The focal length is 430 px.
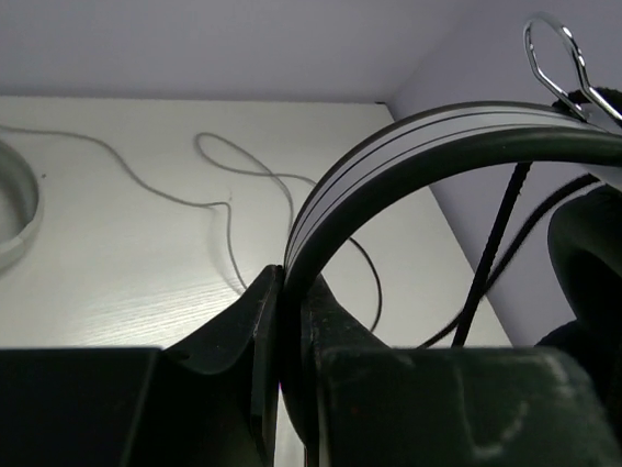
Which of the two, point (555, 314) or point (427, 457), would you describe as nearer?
point (427, 457)

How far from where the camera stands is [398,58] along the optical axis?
0.849 m

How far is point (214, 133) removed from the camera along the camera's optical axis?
2.287 ft

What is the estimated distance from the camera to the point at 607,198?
0.130 metres

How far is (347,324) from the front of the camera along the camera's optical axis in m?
0.092

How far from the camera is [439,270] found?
80.7 centimetres

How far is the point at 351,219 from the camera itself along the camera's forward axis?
4.12 inches

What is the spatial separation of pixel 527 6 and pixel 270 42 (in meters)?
0.438

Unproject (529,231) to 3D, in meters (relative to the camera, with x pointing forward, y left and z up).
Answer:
(0.754, -0.385, 0.004)

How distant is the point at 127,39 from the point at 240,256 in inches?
12.97

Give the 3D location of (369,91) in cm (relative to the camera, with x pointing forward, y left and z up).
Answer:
(91.2, -12.4, 30.2)

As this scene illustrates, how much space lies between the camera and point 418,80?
90.8cm

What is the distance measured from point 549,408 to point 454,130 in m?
0.080

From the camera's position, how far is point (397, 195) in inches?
4.00

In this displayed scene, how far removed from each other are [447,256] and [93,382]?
0.853 meters

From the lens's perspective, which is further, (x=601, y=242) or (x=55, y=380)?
(x=601, y=242)

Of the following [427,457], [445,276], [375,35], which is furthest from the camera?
[445,276]

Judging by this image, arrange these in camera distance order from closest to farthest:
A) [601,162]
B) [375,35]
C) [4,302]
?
[601,162] < [4,302] < [375,35]

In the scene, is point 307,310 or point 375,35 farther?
point 375,35

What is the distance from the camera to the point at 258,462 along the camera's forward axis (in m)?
0.079

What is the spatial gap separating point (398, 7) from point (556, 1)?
249 millimetres

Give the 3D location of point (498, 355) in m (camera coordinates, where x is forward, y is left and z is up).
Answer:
(0.033, -0.015, -0.009)

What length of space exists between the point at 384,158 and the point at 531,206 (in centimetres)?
75.7
